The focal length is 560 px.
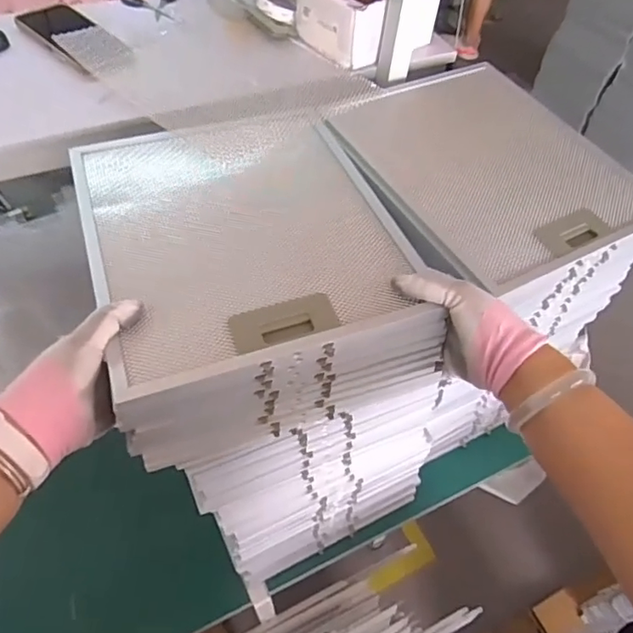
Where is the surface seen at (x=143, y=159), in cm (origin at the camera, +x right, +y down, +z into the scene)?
(-18.1, -16.5, 58.7)

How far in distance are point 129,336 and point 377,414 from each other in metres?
0.28

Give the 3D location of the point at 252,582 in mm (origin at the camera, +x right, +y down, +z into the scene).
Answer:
(-87, 362, 755)

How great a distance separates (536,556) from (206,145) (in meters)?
1.37

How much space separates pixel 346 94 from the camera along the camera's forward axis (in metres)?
0.70

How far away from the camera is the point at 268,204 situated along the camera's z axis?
1.874ft

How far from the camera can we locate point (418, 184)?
85.9 cm

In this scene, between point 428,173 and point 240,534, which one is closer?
point 240,534

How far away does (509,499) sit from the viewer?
153.6 cm

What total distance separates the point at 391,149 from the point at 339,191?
1.127ft

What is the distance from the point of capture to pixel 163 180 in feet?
1.88

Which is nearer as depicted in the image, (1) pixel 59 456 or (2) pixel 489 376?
(1) pixel 59 456

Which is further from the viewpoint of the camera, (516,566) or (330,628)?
(516,566)

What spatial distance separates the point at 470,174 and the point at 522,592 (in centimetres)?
116.5

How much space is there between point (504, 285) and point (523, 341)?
0.360 feet

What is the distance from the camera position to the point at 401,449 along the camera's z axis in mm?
719

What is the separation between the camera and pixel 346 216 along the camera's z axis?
0.55m

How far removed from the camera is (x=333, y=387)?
1.606 feet

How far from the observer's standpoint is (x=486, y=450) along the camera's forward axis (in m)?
0.90

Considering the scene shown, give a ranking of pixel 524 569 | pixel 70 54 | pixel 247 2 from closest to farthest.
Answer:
1. pixel 70 54
2. pixel 247 2
3. pixel 524 569

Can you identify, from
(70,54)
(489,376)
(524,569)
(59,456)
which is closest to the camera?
(59,456)

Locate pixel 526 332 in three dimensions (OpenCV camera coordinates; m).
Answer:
(0.165, 0.013, 0.434)

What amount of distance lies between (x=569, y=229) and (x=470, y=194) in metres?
0.24
